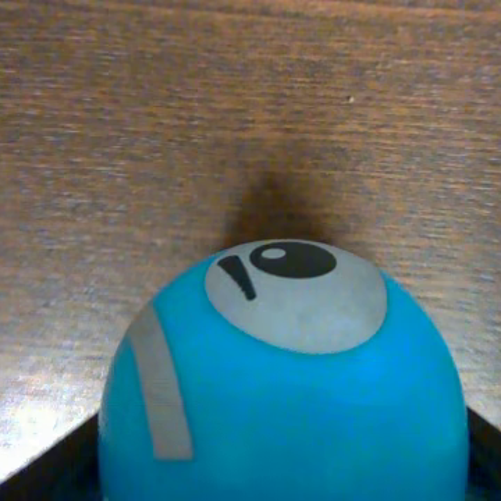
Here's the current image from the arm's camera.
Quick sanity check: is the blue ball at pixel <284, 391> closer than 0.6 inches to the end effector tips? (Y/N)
N
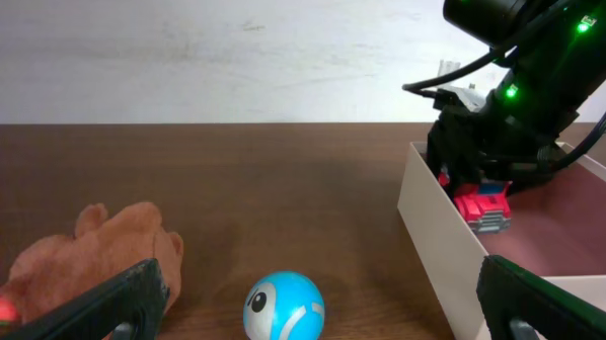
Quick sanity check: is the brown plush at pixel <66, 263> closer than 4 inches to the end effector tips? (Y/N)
N
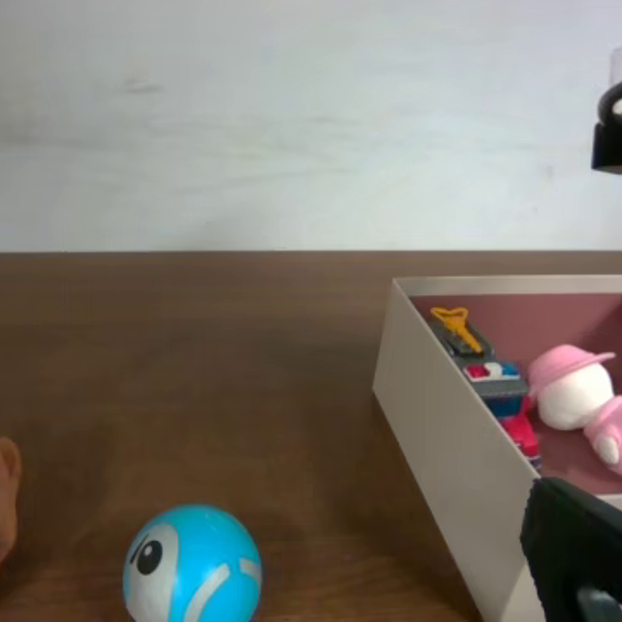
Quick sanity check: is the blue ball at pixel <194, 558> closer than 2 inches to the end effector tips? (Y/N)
N
